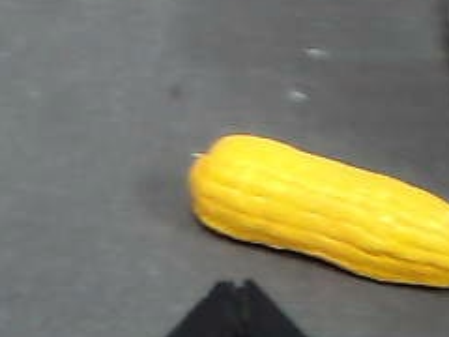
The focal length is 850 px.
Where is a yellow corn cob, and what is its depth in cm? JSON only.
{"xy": [260, 191], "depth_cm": 37.2}
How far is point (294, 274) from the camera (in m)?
0.38
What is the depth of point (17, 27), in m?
0.59
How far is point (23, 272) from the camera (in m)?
0.36
